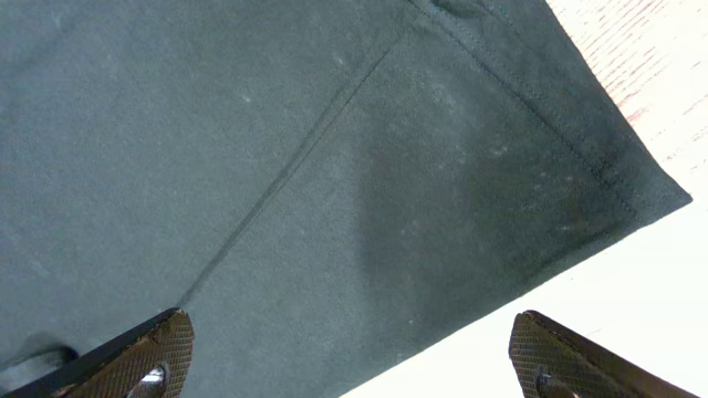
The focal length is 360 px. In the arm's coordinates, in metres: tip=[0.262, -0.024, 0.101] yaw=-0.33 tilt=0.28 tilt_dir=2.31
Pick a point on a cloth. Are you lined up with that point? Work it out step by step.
Cloth: at (318, 169)
Going straight down, the gripper lands at: (401, 202)
Gap right in the picture ≈ -0.050 m
Gap up in the picture ≈ 0.016 m
Picture right, in the arm's axes = (cos(yaw), sin(yaw)) = (cos(-0.33), sin(-0.33)) = (0.946, -0.324)
Picture up, in the arm's axes = (-sin(yaw), cos(yaw)) = (0.324, 0.946)
Move = gap right · picture right + gap up · picture up = -0.050 · (0.946, -0.324) + 0.016 · (0.324, 0.946) = (-0.042, 0.031) m
Target = tip + move = (0.262, -0.024) + (-0.042, 0.031) = (0.220, 0.007) m
Length of the move = √((-0.042)² + 0.031²) = 0.052 m
Lined up (within 0.02 m)? 0.052 ≥ 0.02, so no
